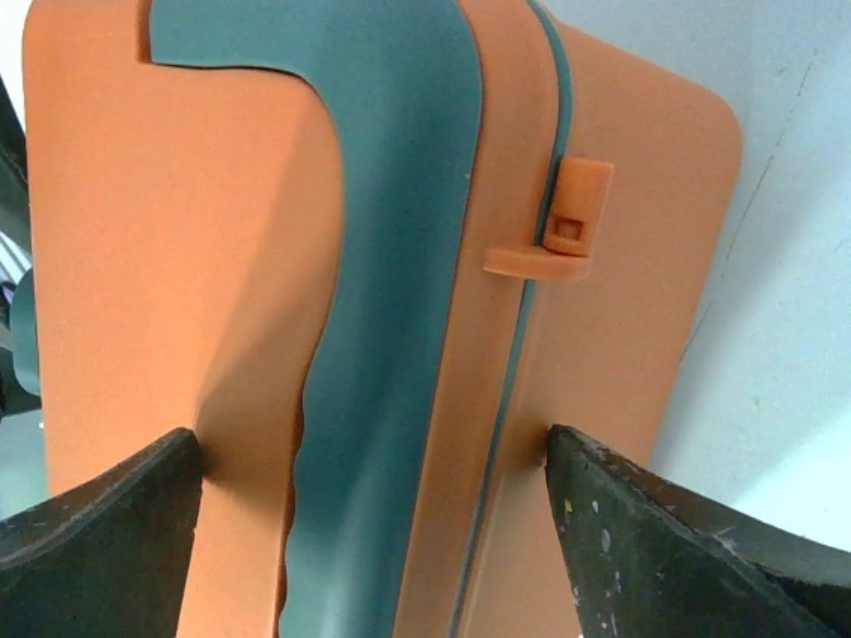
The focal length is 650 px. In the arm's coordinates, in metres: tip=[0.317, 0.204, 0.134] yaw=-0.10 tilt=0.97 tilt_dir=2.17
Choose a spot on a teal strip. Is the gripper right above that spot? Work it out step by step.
Teal strip: pixel (381, 53)
Going straight down, the gripper lands at: (378, 438)
Gap right in the picture ≈ 0.029 m
Gap up in the picture ≈ 0.072 m
Picture right, in the arm's axes = (cos(yaw), sin(yaw)) = (cos(-0.10), sin(-0.10)) = (0.995, -0.100)
Picture up, in the arm's axes = (-sin(yaw), cos(yaw)) = (0.100, 0.995)
Move = gap right × picture right + gap up × picture up = 0.029 × (0.995, -0.100) + 0.072 × (0.100, 0.995) = (0.036, 0.069) m
Target = tip + move = (0.317, 0.204) + (0.036, 0.069) = (0.353, 0.273) m
Distance to move = √(0.036² + 0.069²) = 0.078 m
Lined up (within 0.02 m)? 0.078 ≥ 0.02, so no
